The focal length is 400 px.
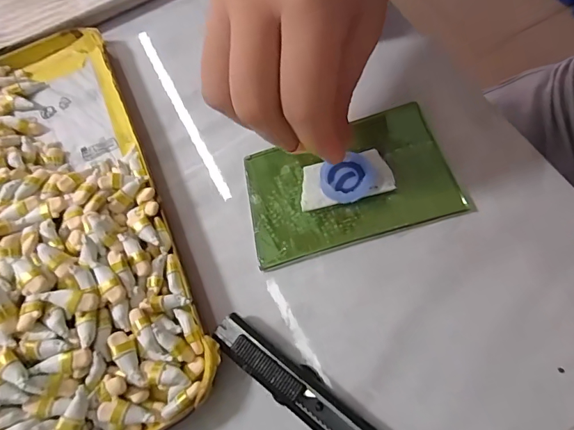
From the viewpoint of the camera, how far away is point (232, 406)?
0.182 meters

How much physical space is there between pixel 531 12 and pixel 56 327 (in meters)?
1.343

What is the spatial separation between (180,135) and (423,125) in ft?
0.458

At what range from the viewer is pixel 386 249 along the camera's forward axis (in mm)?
191

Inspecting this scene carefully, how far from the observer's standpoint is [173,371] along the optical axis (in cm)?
17.9

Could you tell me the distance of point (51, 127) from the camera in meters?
0.259

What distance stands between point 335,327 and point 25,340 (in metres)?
0.127

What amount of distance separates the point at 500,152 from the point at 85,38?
0.265 m

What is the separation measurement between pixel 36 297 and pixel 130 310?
37 millimetres

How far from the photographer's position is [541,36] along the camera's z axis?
1.014 m

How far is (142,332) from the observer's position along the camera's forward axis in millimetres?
183

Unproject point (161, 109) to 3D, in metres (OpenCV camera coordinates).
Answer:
(-0.074, -0.065, 0.252)

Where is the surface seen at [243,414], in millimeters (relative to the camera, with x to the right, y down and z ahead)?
(-17, 85, 180)

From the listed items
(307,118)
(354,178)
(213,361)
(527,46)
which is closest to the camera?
(307,118)

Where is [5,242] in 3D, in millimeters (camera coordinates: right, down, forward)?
(-124, 11, 200)

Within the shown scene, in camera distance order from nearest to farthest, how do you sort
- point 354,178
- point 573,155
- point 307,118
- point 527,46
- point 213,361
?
point 307,118 → point 213,361 → point 354,178 → point 573,155 → point 527,46

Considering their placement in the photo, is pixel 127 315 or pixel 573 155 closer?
pixel 127 315

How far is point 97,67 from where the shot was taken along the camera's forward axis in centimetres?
27.3

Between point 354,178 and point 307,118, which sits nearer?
point 307,118

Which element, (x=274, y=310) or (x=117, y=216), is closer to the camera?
(x=274, y=310)

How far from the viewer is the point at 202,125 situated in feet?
0.797

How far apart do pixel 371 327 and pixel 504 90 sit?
0.332m

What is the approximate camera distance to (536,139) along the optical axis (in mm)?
338
